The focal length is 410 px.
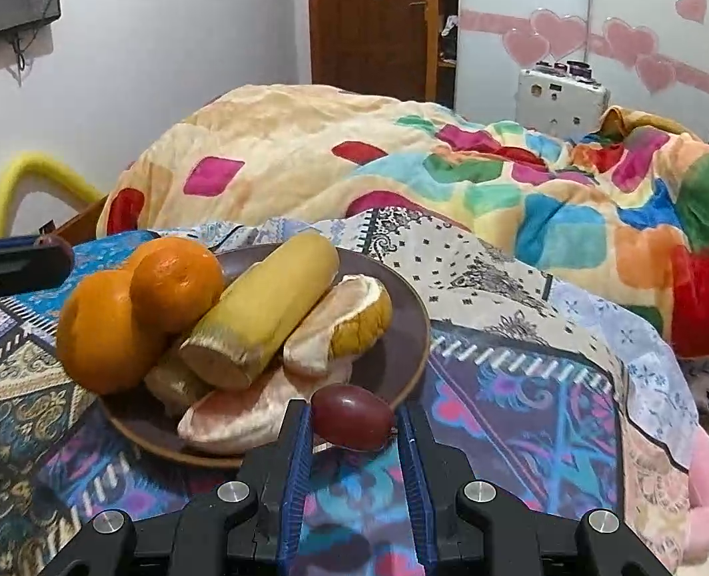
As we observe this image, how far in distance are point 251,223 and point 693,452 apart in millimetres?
608

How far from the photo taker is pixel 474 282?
343 mm

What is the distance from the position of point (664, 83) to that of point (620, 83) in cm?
23.6

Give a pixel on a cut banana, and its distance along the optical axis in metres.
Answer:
[263, 307], 0.174 metres

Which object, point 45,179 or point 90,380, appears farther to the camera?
point 45,179

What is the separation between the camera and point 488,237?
45.8 cm

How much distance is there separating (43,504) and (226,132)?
26.39 inches

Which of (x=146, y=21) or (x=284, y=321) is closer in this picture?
(x=284, y=321)

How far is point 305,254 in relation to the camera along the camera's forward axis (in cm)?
21.9

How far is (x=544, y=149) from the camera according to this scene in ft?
2.807

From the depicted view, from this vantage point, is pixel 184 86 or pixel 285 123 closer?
pixel 285 123

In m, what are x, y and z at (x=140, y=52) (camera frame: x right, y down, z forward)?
(-0.857, -0.974, 1.315)

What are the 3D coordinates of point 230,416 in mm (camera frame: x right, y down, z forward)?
(-50, 52, 157)

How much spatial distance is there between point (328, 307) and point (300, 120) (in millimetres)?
661

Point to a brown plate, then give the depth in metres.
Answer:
(403, 353), 0.212 metres

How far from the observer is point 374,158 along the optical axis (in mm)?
632

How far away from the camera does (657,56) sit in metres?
1.295

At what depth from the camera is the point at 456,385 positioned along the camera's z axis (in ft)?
0.702

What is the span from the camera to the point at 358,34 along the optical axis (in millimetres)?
2308
